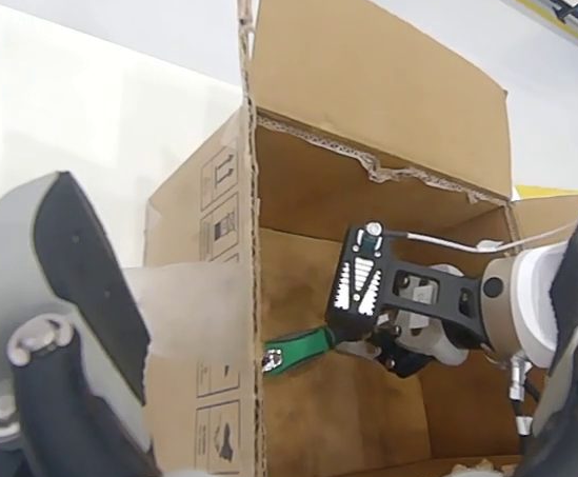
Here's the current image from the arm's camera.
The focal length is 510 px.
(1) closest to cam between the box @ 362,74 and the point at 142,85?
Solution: box @ 362,74
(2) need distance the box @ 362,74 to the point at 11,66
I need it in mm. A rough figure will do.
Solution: 282
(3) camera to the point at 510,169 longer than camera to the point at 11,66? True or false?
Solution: True.
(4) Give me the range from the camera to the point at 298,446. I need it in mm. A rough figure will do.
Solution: 437
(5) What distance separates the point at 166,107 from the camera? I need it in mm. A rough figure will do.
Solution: 478
